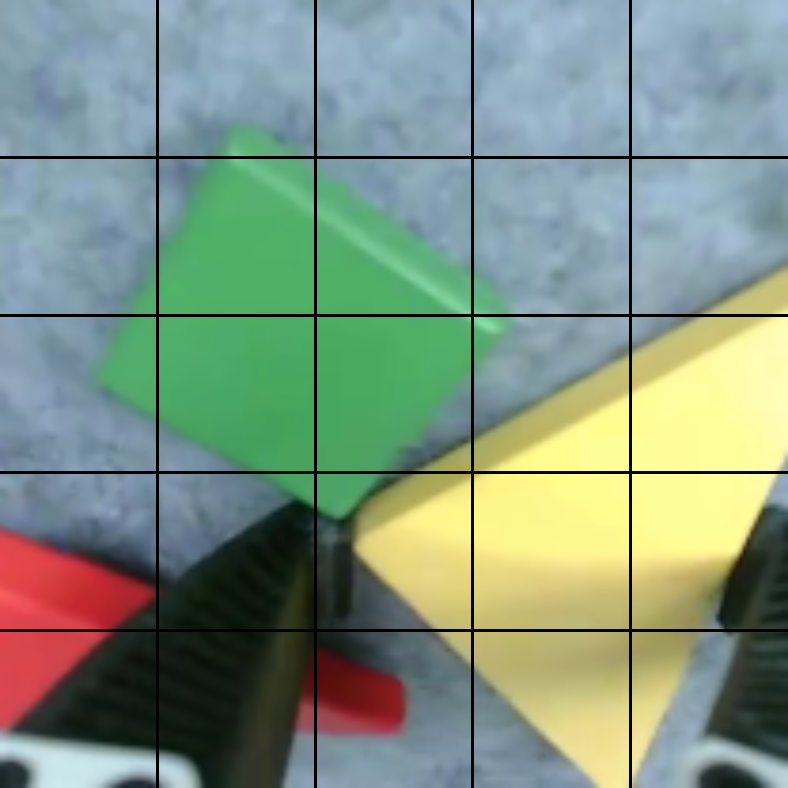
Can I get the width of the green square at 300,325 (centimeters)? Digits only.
3.4
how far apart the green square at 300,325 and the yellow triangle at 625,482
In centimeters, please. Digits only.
4.3
